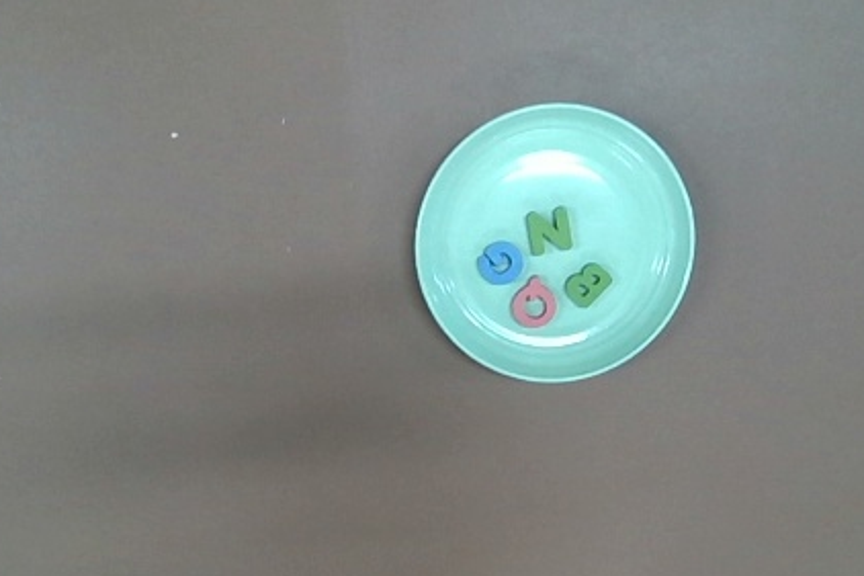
**Question:** Determine whether the mint green plate at (557, 230) is narrower than 17 inches. Reply YES or NO.
**Answer:** YES

